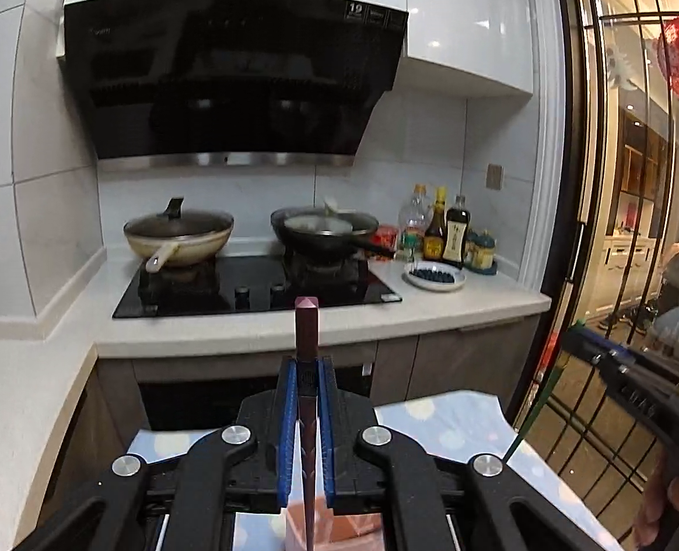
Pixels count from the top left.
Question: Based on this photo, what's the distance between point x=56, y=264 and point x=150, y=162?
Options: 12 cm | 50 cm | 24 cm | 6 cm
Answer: 50 cm

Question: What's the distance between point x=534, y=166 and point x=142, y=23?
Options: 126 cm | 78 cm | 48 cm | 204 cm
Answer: 126 cm

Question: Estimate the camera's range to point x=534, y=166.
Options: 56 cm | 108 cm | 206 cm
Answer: 108 cm

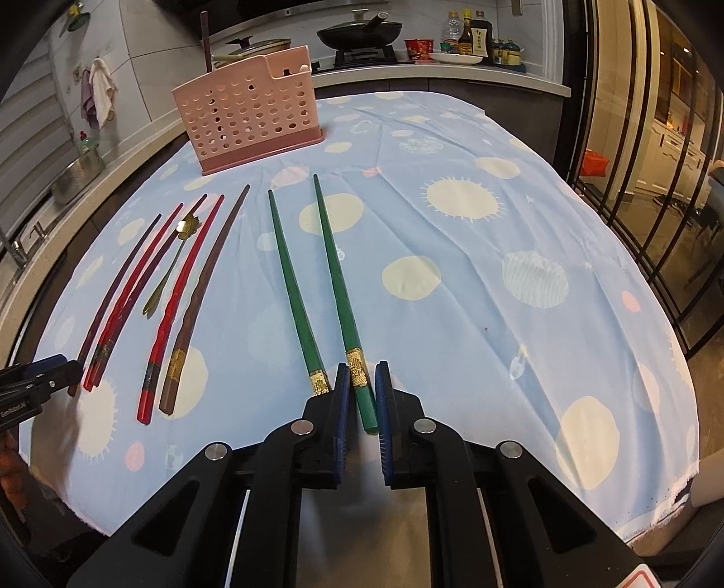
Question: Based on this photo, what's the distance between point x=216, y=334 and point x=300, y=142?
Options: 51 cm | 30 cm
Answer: 30 cm

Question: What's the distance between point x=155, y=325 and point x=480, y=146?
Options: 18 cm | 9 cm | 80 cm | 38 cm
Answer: 38 cm

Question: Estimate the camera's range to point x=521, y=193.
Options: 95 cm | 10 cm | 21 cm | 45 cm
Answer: 21 cm

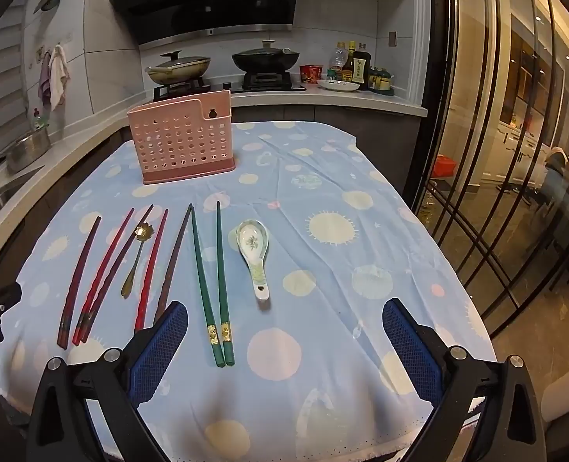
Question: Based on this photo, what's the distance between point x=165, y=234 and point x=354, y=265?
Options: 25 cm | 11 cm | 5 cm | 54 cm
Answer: 25 cm

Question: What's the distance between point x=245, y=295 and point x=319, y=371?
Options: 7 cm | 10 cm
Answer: 10 cm

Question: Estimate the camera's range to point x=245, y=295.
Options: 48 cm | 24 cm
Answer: 24 cm

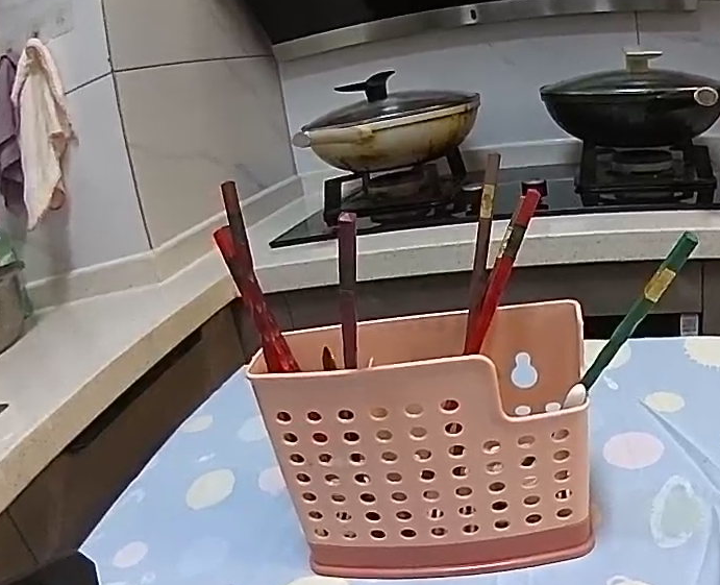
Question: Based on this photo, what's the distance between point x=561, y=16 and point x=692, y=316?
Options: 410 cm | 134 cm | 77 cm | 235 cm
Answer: 77 cm

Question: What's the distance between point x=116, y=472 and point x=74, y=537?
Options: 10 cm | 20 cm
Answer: 10 cm

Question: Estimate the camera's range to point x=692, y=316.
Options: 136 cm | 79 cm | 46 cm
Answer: 79 cm

